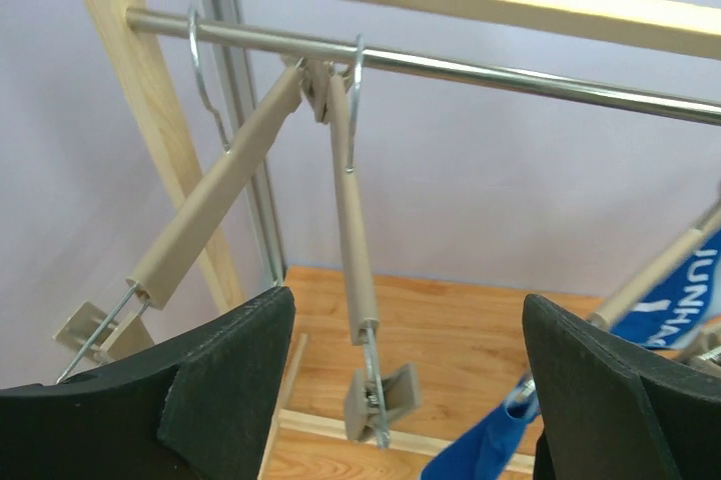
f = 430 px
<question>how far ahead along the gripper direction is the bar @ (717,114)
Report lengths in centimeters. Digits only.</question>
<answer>8.6</answer>
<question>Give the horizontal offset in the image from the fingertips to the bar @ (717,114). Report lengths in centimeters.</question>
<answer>13.7 right</answer>
